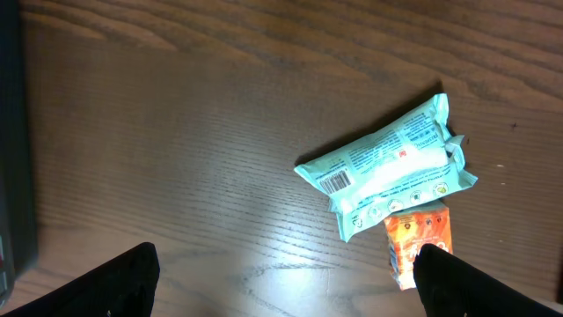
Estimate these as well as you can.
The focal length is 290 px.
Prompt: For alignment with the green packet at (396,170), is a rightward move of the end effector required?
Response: yes

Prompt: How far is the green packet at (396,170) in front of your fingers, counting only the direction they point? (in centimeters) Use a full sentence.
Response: Along the tool axis, the green packet at (396,170) sits beyond the tool tip by 13.1 centimeters.

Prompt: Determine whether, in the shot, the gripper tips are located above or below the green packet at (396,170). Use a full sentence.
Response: In the shot, the gripper tips are below the green packet at (396,170).

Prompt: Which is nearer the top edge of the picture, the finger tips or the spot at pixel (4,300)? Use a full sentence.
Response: The finger tips are nearer the top of the picture than the spot at pixel (4,300).

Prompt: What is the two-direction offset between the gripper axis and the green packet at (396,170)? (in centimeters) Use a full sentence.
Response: To line the gripper up with the green packet at (396,170) in its own frame, it should move 9.1 centimeters to the right and 3.7 centimeters down.

